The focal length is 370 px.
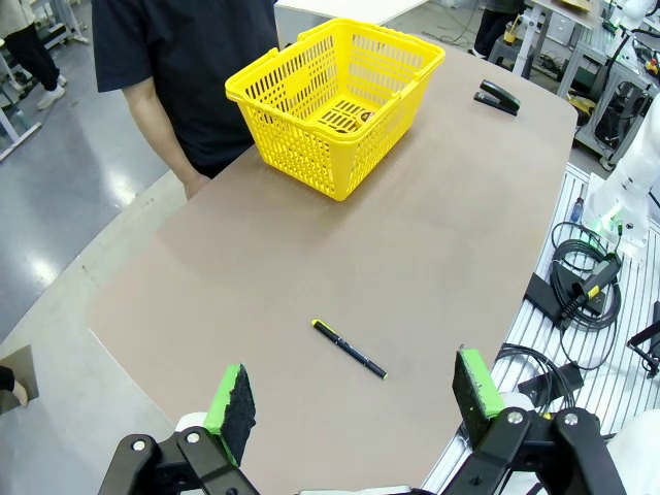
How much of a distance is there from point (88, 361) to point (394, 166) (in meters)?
1.48

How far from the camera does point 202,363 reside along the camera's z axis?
0.51 m

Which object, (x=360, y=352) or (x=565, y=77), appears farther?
(x=565, y=77)

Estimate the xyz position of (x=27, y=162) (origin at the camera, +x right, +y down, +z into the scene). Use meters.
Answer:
(-2.254, -0.660, 2.094)

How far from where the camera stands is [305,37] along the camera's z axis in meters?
0.65

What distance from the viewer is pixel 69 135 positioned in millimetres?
2214

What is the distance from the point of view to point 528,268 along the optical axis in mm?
595

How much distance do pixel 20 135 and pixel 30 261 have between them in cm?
150.0

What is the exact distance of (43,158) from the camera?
209.5 cm

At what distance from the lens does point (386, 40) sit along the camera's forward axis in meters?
0.66

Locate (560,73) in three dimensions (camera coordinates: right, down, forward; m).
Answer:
(1.900, -1.444, 2.394)

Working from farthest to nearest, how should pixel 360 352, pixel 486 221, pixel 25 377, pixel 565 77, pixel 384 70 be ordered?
pixel 565 77
pixel 25 377
pixel 384 70
pixel 486 221
pixel 360 352

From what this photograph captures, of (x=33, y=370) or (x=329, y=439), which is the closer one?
(x=329, y=439)

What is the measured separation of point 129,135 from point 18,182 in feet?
3.16

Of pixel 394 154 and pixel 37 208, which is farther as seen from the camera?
pixel 37 208

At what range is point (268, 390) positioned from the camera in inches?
19.45

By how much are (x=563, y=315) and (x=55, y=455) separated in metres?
1.86

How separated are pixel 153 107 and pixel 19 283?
1.66 meters

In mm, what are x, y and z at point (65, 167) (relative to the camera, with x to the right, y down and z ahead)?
(-1761, -556, 2030)

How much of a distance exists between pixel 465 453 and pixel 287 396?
0.34 meters

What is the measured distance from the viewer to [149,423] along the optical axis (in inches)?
48.18

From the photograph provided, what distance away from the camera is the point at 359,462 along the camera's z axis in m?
0.44

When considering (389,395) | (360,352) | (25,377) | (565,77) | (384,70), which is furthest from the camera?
(565,77)
